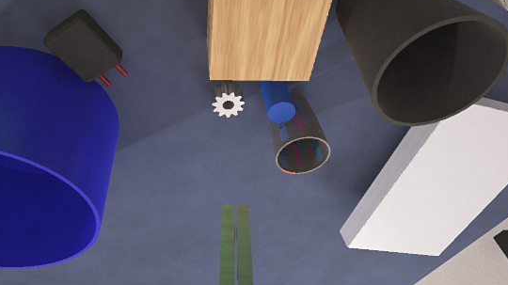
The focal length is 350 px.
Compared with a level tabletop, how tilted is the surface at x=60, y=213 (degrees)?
roughly 89 degrees
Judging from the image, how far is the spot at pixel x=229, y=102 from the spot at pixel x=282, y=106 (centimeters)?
roughly 6.1 centimetres
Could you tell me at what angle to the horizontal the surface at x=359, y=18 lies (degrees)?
roughly 84 degrees
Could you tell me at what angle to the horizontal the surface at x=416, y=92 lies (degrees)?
roughly 84 degrees
